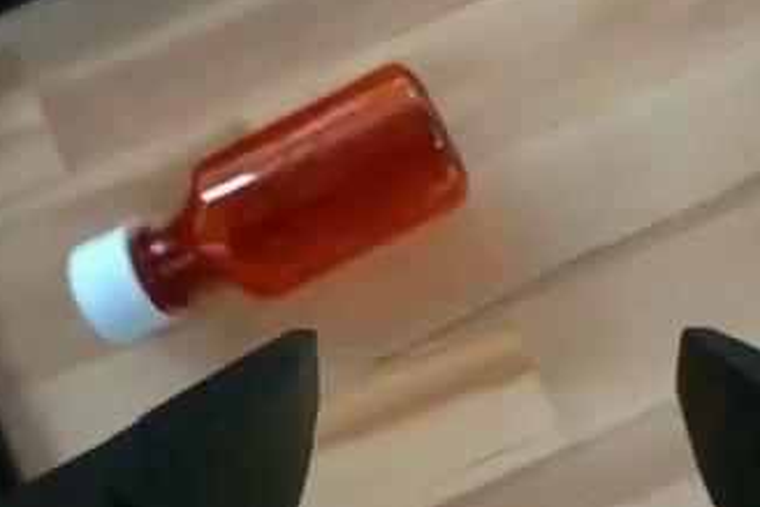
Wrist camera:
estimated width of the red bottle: 1.7 inches
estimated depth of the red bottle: 7.8 inches
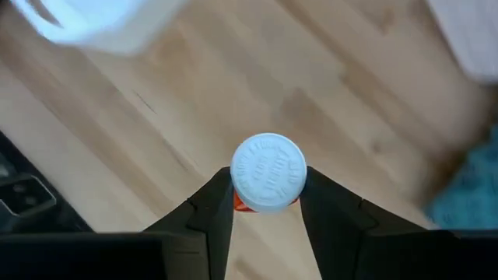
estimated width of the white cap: 1.1 inches
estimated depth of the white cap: 3.7 inches
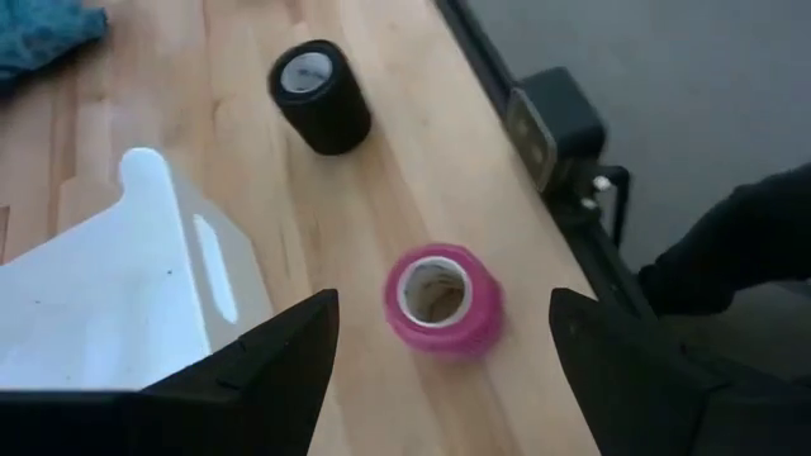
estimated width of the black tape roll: 1.8 inches
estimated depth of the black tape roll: 8.8 inches
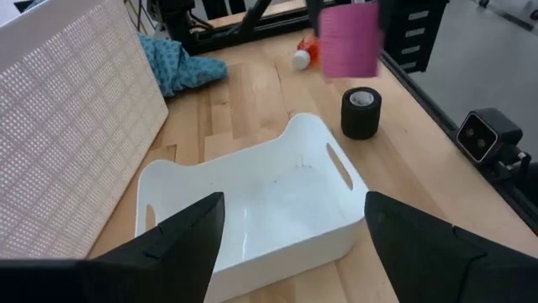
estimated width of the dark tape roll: 1.9 inches
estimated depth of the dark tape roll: 13.1 inches
